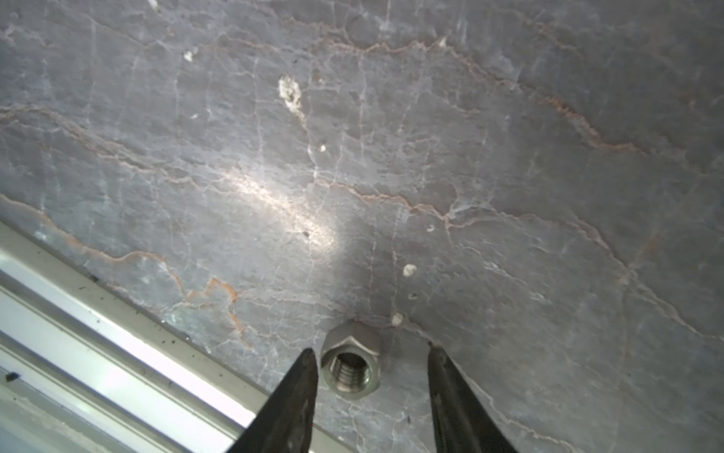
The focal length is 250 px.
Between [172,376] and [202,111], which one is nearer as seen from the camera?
[202,111]

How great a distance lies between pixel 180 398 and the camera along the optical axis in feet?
0.399

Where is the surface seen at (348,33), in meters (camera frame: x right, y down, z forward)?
(-0.008, -0.059, 0.087)

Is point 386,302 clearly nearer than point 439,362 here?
No

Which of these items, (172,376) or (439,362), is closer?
(439,362)

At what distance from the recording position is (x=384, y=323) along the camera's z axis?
10.7 centimetres

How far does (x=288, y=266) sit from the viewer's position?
10.5 cm

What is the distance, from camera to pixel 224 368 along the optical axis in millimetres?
119

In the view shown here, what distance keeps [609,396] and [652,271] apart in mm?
52

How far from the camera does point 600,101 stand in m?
0.085

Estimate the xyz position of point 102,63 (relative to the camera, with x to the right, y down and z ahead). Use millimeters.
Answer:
(-101, -54, 96)

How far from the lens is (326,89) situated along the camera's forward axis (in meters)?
0.091

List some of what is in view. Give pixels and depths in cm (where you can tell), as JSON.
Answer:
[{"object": "aluminium rail", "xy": [117, 353], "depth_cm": 11.9}, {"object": "silver nut", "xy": [350, 366]}]

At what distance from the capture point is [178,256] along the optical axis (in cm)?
10.9

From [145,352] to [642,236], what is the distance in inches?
8.23

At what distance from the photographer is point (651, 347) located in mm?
100

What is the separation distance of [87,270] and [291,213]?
0.099 metres

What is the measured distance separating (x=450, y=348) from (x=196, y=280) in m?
0.112
